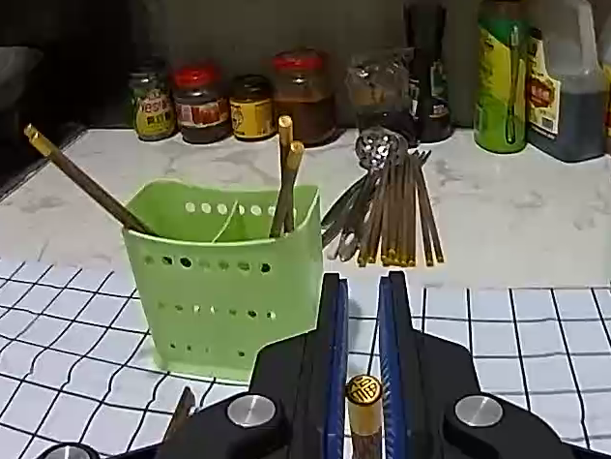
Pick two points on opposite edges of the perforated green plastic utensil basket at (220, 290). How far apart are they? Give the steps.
Physical span ≈ 14.9 cm
Edges: (218, 378), (225, 189)
Span in the image = √((225 − 218)² + (378 − 189)²) = 189 px
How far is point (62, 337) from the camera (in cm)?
46.3
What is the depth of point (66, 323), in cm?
48.3
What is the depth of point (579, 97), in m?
0.76
